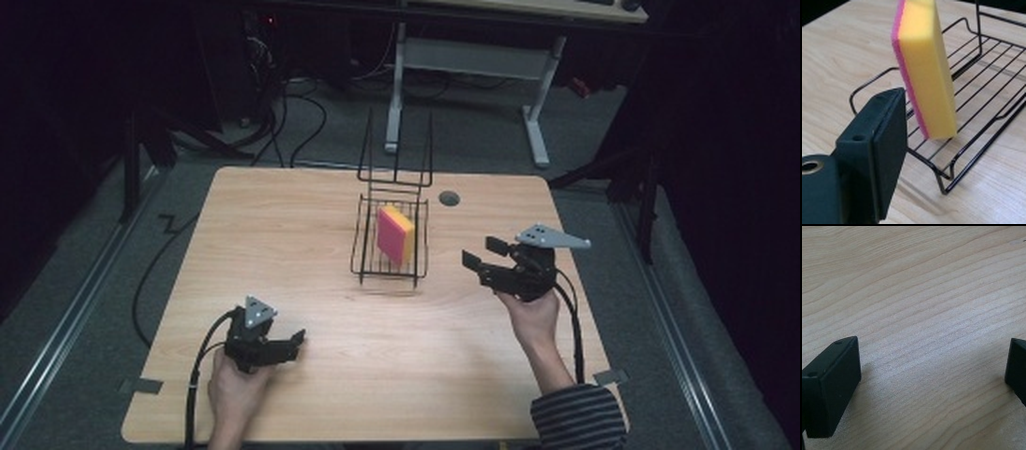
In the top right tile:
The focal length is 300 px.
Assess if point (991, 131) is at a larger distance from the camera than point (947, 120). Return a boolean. True
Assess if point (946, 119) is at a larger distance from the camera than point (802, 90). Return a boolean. False
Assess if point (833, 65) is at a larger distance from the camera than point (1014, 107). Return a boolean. True
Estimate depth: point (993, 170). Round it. 28 centimetres
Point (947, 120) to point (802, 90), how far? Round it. 27 centimetres
